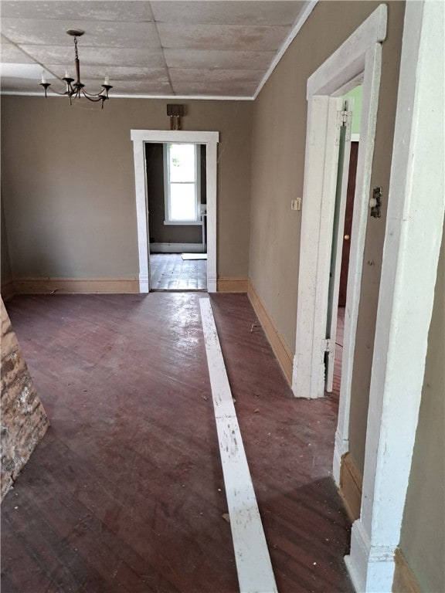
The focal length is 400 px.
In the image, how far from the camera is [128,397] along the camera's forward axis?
3176 mm

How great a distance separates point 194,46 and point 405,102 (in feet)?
9.35

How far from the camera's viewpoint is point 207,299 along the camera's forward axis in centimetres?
590

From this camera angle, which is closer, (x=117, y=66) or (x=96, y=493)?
(x=96, y=493)

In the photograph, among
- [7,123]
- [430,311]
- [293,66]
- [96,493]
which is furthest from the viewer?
[7,123]

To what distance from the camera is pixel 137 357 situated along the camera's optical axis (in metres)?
3.91

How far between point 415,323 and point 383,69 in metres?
1.05

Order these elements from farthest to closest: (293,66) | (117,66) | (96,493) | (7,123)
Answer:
1. (7,123)
2. (117,66)
3. (293,66)
4. (96,493)

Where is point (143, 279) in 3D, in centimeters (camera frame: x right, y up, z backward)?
(-121, 25, -619)

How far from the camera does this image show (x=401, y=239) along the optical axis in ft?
4.41

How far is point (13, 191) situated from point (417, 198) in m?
5.90

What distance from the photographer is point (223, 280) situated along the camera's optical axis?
20.7ft

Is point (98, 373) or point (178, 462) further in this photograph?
point (98, 373)

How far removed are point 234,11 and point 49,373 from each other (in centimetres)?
319

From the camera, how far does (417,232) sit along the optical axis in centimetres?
133

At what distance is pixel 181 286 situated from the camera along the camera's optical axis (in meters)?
6.58

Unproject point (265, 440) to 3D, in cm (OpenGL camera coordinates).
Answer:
(28, -94, -264)

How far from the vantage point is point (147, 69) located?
4.34 meters

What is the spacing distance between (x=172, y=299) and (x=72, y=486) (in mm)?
3804

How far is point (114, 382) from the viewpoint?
3408 millimetres

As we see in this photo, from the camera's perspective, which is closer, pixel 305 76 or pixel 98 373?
pixel 305 76

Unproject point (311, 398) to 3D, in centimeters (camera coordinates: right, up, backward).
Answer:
(70, -79, -316)

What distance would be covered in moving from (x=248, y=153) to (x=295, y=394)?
397 centimetres
